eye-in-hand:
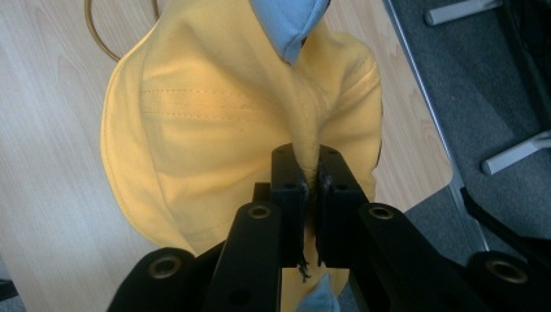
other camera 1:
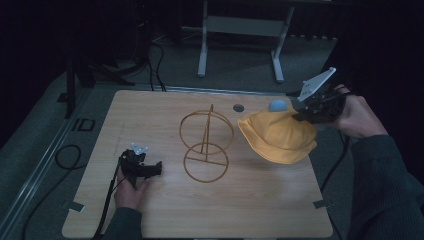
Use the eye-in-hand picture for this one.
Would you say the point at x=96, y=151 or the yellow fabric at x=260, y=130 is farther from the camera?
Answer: the point at x=96, y=151
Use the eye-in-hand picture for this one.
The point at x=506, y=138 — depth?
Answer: 137.8 centimetres
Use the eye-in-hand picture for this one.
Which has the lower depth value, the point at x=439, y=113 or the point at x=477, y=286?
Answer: the point at x=477, y=286
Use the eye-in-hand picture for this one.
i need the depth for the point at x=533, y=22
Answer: 150.1 centimetres
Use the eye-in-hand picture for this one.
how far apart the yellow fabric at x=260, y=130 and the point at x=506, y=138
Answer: 169.6 centimetres
